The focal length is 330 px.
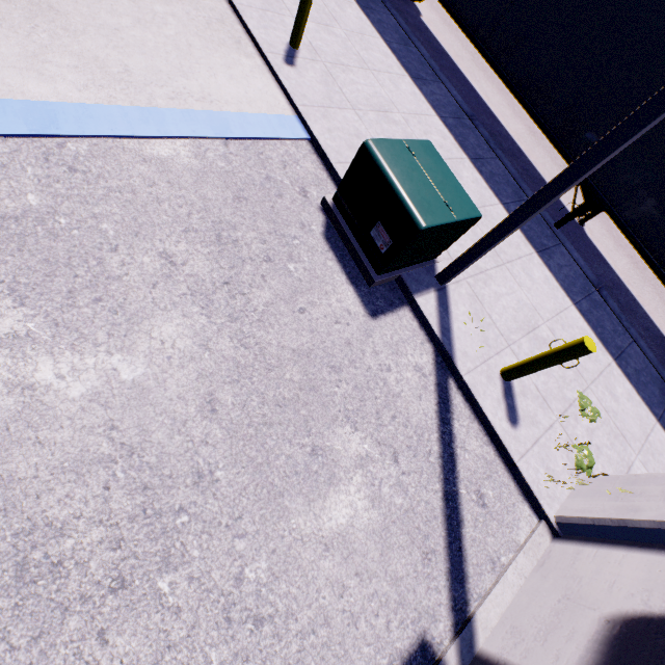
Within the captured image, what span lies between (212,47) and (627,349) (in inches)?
367

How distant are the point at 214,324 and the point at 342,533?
2.43 m

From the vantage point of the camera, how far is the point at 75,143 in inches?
146

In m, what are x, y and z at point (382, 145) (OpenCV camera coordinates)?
(0.62, -2.31, 4.12)

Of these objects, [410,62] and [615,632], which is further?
[410,62]

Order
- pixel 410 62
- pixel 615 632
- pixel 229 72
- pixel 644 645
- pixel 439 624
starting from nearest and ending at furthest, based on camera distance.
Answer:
pixel 644 645, pixel 615 632, pixel 439 624, pixel 229 72, pixel 410 62

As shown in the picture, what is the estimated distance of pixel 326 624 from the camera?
2.82 meters

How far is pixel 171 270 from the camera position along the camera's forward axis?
3555mm

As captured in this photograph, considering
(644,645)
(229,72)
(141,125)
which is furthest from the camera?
(229,72)

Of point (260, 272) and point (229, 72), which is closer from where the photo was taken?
point (260, 272)

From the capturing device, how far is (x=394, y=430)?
12.7 feet

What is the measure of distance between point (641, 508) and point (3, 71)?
8.35 m

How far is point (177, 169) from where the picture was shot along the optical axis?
412cm

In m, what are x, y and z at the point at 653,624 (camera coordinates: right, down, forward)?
(2.53, 2.30, 2.62)

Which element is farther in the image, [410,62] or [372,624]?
[410,62]

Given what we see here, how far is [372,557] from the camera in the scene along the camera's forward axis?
320 centimetres

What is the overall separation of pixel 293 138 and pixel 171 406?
443 cm

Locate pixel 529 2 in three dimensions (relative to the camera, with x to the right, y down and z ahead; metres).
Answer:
(3.91, -6.55, 6.60)

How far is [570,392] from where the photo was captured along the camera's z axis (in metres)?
5.32

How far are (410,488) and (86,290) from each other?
385cm

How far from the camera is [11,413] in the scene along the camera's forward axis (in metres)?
2.55

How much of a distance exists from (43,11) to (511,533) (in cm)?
868

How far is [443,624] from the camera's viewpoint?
321 centimetres
